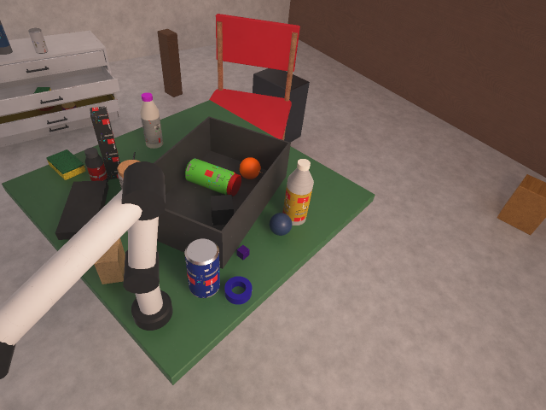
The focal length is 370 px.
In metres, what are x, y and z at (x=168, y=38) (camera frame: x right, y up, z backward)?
(-0.735, 1.167, -2.575)

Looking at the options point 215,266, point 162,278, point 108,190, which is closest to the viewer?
point 215,266

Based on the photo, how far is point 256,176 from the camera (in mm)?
1043

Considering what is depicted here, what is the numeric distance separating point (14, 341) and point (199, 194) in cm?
60.4

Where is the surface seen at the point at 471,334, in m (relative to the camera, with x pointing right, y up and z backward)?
(0.869, -0.566, -1.605)

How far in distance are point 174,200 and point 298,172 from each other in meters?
0.347

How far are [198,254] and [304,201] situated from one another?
31.0 cm

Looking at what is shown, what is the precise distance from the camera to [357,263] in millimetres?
1837

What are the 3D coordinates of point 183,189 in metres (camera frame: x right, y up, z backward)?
(-0.245, 0.043, -1.008)

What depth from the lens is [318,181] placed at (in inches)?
42.82

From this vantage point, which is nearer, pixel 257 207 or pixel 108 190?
pixel 257 207

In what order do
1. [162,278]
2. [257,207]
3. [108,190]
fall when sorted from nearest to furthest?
[162,278] < [257,207] < [108,190]

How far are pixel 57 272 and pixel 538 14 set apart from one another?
2883 mm

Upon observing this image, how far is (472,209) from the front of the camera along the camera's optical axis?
2.213 metres

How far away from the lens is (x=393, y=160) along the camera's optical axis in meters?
2.519

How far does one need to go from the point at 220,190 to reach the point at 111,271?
1.118 feet

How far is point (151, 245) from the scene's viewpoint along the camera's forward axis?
0.574m

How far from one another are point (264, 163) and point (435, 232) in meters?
1.363

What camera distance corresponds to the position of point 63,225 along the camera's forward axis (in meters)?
0.849

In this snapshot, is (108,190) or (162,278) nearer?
(162,278)

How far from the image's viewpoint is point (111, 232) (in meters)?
0.479

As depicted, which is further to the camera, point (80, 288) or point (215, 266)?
point (80, 288)

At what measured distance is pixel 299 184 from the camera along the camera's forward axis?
2.820ft
